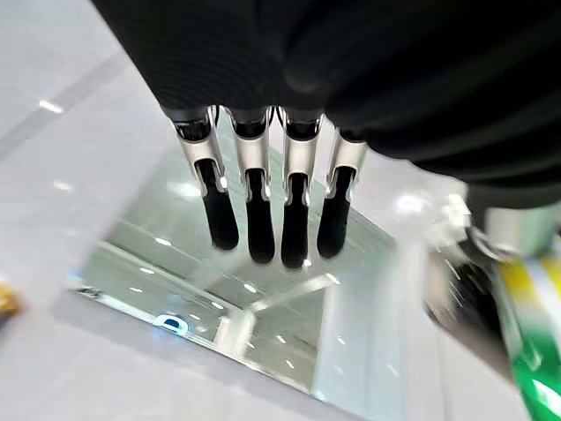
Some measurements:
[request] Given the spot at pixel (211, 116) and the spot at pixel (505, 231), return the one closer to the camera.
[reply] I'd say the spot at pixel (211, 116).
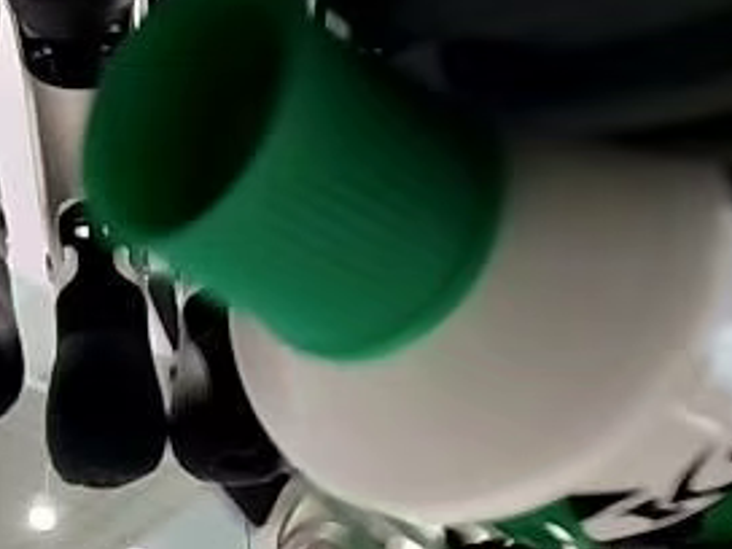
[request] Given the spot at pixel (195, 308) and the spot at pixel (507, 141), return the one closer to the camera.
[reply] I'd say the spot at pixel (507, 141).
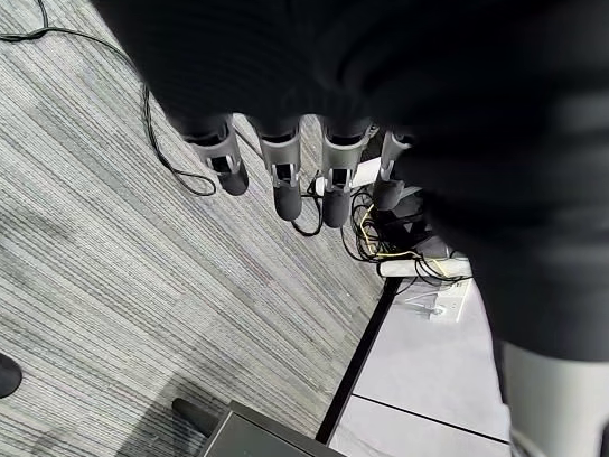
[request] Given the spot at pixel (314, 429) and the spot at pixel (157, 177), return the one closer to the camera.
[reply] I'd say the spot at pixel (157, 177).
